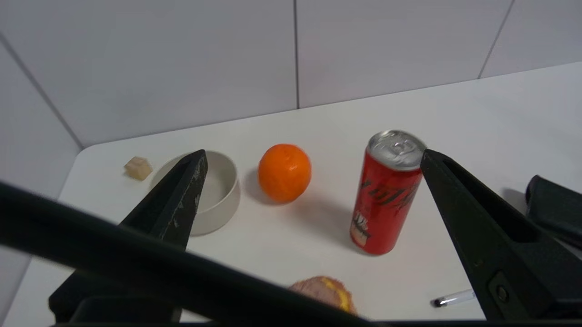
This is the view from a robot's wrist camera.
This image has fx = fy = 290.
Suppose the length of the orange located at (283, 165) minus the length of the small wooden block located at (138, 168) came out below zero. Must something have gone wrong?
yes
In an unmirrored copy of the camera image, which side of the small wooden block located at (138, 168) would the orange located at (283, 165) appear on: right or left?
right
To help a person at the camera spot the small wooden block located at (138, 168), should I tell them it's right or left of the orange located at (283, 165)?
left
